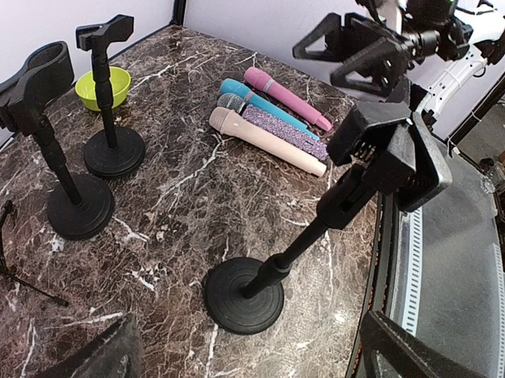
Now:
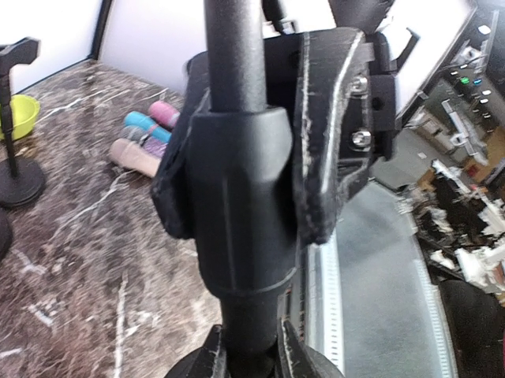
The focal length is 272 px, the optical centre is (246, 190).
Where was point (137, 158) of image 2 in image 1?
[237, 126]
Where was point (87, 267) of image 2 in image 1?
[190, 234]
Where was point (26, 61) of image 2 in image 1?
[123, 39]
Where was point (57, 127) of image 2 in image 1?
[151, 95]
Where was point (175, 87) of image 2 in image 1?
[264, 51]
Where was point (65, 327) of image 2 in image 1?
[168, 292]
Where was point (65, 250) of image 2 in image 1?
[169, 218]
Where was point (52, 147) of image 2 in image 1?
[147, 116]
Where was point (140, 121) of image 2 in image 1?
[236, 88]
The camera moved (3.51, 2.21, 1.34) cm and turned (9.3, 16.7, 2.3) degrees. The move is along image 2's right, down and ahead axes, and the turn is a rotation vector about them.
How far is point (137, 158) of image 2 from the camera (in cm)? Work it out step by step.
Same point in image 1: (237, 126)
Lens distortion: too large to triangulate
Depth ~ 45.5 cm
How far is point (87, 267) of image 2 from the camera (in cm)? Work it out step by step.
Same point in image 1: (190, 234)
Lens distortion: too large to triangulate
Depth ~ 31.4 cm
